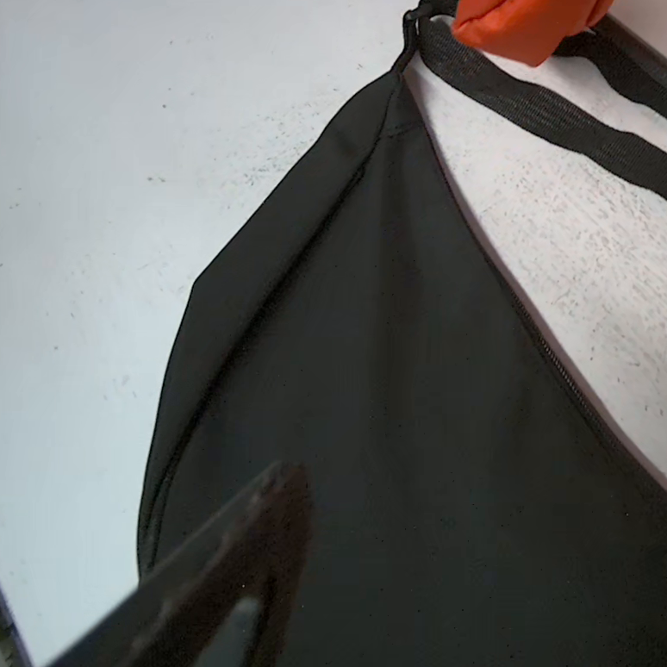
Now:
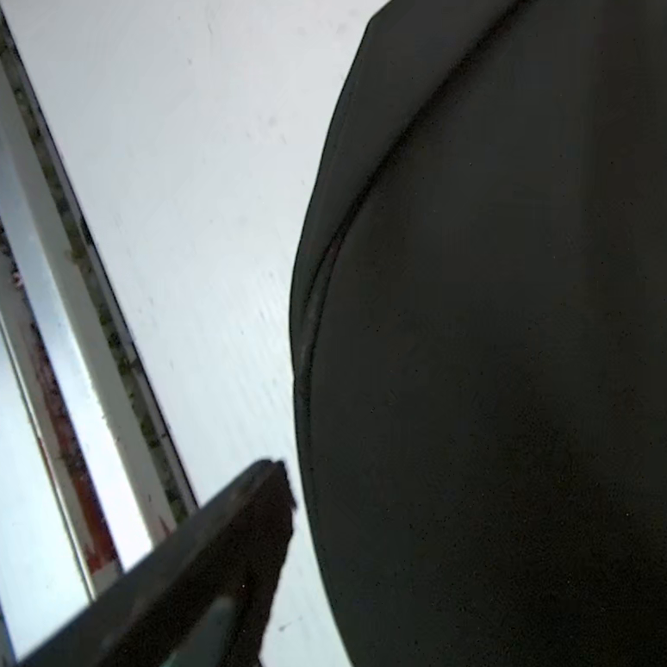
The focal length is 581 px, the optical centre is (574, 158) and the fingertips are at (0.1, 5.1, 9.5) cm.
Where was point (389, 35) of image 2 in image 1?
[210, 290]
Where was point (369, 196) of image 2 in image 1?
[198, 425]
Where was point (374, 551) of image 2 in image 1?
out of view
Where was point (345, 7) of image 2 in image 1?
[182, 273]
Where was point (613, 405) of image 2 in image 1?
[399, 546]
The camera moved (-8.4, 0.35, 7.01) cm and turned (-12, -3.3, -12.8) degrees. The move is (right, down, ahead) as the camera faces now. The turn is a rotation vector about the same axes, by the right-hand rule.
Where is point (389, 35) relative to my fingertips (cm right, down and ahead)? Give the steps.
In image 1: (210, 290)
Lens distortion: small
Without the rotation = (210, 290) rotated by (12, 3.3, 12.8) degrees = (253, 89)
Disparity in x = 253 - 389 = -136 px
Pixels from centre = 253 - 574 = -321 px
Depth = (focal length * move right - pixels from centre * move ahead) / disparity = (581 * (-8.4) - (-321) * 7.01) / (-136) = (-4880.4 - (-2250.21)) / (-136) = -2630.19 / (-136) = 19.3 cm
Right of the camera: about -6.2 cm
Down from the camera: about -3.8 cm
From the fingertips = (right, down, depth) - fingertips = (-6.2, -3.8, 19.3) - (0.1, 5.1, 9.5) = (-6.3, -8.9, 9.8) cm
Between the fingers? no
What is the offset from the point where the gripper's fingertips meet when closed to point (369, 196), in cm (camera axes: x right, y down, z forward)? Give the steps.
In image 1: (198, 425)
Lens distortion: small
Without the rotation = (198, 425) rotated by (12, 3.3, 12.8) degrees = (230, 207)
Disparity in x = 230 - 369 = -139 px
Pixels from centre = 230 - 574 = -344 px
Depth = (focal length * move right - pixels from centre * move ahead) / disparity = (581 * (-8.4) - (-344) * 7.01) / (-139) = (-4880.4 - (-2411.44)) / (-139) = -2468.96 / (-139) = 17.8 cm
Right of the camera = (x - centre x) * depth / focal length = (369 - 574) * 17.8 / 581 = -6.3 cm
Down from the camera = (y - centre y) * depth / focal length = (196 - 158) * 17.8 / 581 = 1.2 cm
From the fingertips = (right, down, depth) - fingertips = (-6.3, 1.2, 17.8) - (0.1, 5.1, 9.5) = (-6.4, -3.9, 8.3) cm
Between the fingers? no
